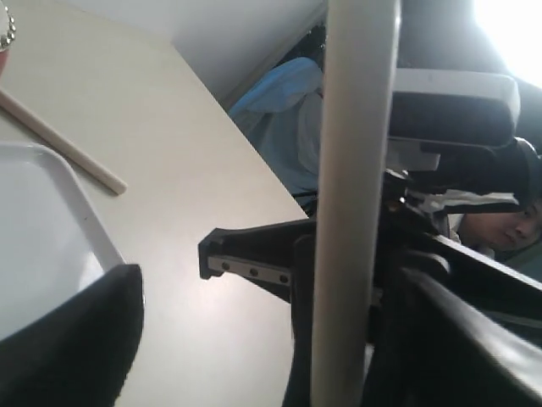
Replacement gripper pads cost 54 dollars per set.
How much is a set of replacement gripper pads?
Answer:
54 dollars
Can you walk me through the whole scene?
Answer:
A pale tabletop seen at a tilt holds a white tray, a wooden stick and part of a red item with shiny studs at the left edge. Another wooden stick runs upright close to the camera, in front of black robot hardware. Part of a person's face and some blue material are visible in the background on the right side.
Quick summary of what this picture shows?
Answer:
A tilted close-up of a table with a tray and wooden sticks, with black robot equipment beside it and a person partly visible behind.
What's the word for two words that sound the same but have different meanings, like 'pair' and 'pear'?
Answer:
They're called homophones.
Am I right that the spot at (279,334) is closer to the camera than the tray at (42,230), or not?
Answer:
Nope.
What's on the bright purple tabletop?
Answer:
The tabletop is pale beige, not purple.
